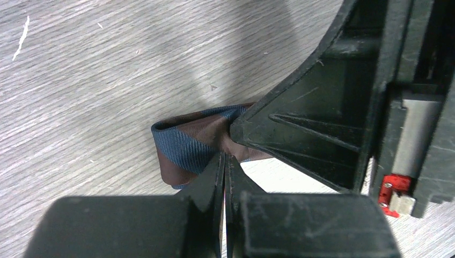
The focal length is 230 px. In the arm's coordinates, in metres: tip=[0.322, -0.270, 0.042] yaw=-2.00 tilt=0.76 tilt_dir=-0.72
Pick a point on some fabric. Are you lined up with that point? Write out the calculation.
Fabric: pixel (191, 136)
Where the gripper would land if lowered vertically: (214, 149)
Error right in the picture ~ -0.020 m
Error up in the picture ~ 0.016 m
Picture right, in the arm's axes = (cos(yaw), sin(yaw)) = (cos(-2.00), sin(-2.00)) = (-0.416, -0.909)
Picture up, in the arm's axes = (-sin(yaw), cos(yaw)) = (0.909, -0.416)
Move = error right * picture right + error up * picture up = -0.020 * (-0.416, -0.909) + 0.016 * (0.909, -0.416) = (0.023, 0.012) m
New position = tip + move = (0.322, -0.270) + (0.023, 0.012) = (0.345, -0.258) m
Distance to move = sqrt(0.023**2 + 0.012**2) = 0.026 m
Lined up (within 0.02 m)? 0.026 >= 0.02, so no
